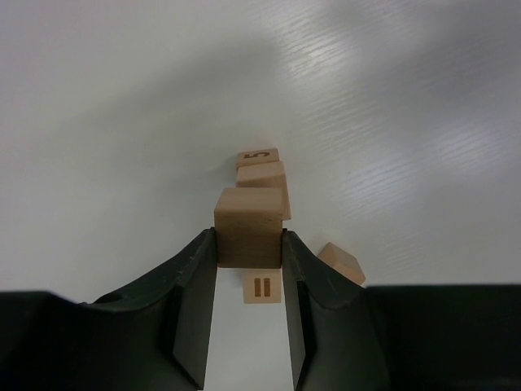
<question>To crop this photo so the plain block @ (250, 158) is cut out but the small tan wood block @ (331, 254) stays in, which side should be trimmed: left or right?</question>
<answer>Left.</answer>
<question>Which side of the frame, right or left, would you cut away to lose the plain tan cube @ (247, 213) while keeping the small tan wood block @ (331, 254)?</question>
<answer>Left.</answer>
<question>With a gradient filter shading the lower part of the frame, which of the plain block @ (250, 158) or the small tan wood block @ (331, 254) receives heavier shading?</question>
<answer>The small tan wood block.</answer>
